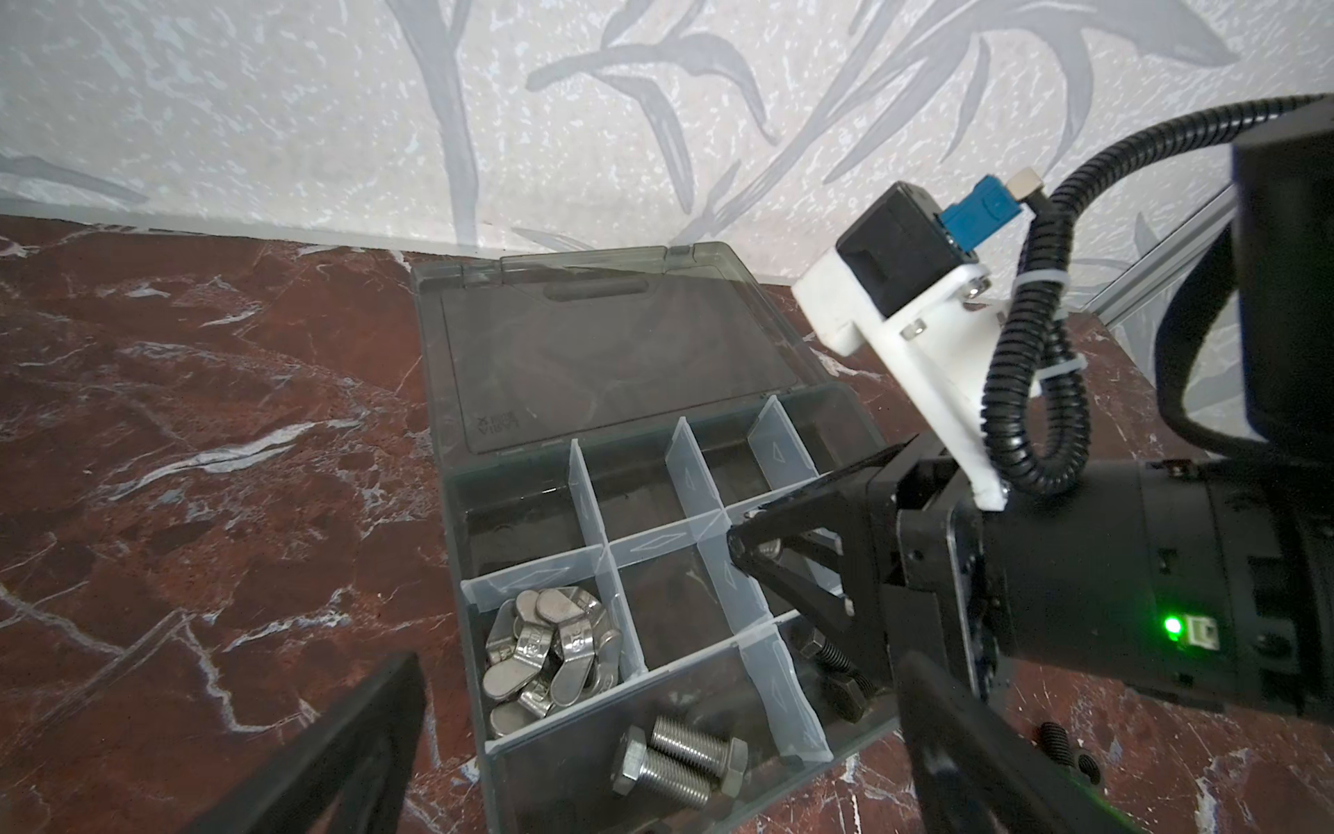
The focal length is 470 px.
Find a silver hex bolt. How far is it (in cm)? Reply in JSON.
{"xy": [720, 757], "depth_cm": 24.1}
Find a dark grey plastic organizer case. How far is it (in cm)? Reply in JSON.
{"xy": [636, 404], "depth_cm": 37.4}
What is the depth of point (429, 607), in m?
0.268
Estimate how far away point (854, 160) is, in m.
0.443
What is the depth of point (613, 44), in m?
0.348
